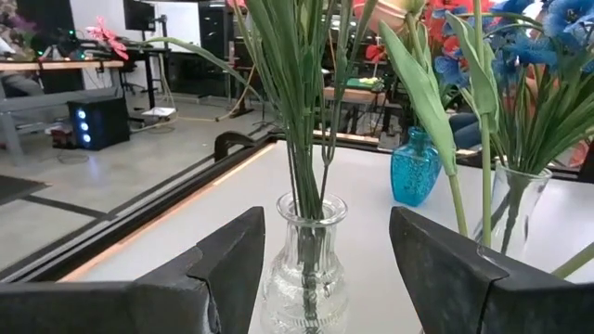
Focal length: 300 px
The spot at pixel (274,74) lies at roughly 16.2 centimetres from the camera.
A straight line from the spot at pixel (147,124) to the spot at pixel (27,82) would be 131.3 centimetres long.
In camera coordinates, the spot at pixel (421,163) has a depth of 48.0 centimetres.
Judging by eye, the spot at pixel (147,124) is 382.7 centimetres from the camera.
